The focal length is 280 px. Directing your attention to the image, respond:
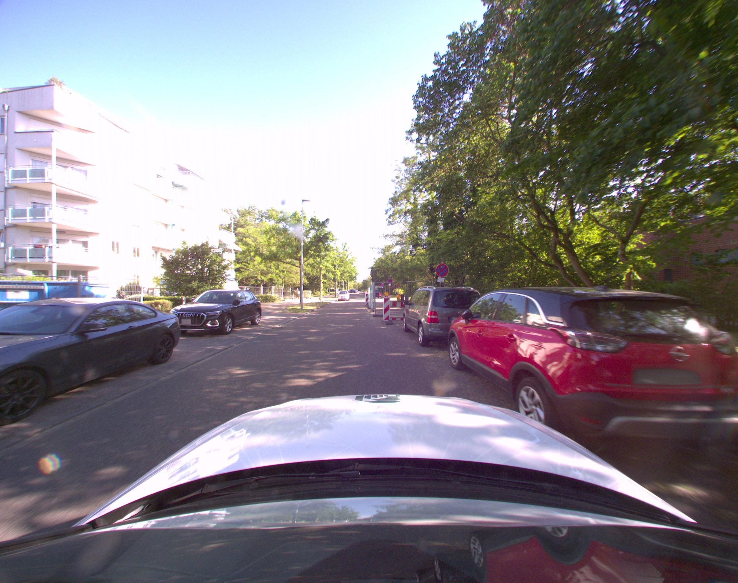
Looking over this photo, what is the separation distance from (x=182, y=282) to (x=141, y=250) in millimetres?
12433

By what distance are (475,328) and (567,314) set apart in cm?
177

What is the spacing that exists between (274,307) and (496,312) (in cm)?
2271

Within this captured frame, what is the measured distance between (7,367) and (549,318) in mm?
6244

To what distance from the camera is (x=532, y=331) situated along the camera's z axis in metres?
2.97

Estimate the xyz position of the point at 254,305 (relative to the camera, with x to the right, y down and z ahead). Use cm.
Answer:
(-527, 66, 1210)

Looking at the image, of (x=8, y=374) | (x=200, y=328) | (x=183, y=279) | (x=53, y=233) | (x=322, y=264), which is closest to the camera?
(x=8, y=374)

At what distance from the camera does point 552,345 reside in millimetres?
2620

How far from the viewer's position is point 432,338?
23.9ft

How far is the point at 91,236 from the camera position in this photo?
74.2ft

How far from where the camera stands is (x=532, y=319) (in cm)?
307

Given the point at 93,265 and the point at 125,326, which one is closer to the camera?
the point at 125,326

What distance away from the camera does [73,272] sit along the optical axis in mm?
22189

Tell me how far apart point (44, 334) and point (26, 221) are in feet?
84.0

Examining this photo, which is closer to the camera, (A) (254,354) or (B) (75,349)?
(B) (75,349)

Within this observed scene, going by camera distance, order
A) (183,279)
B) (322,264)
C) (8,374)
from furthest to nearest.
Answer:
(322,264), (183,279), (8,374)

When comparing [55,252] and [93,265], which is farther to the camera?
[93,265]

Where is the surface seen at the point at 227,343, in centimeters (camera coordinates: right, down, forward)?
(-450, 161, 846)

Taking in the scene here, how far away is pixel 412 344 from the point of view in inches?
308

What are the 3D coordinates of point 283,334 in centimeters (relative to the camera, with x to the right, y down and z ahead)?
(-331, 162, 1004)

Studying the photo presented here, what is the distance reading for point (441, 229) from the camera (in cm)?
1898

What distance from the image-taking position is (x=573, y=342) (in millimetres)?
2504

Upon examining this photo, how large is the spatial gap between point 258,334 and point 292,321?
14.3 feet
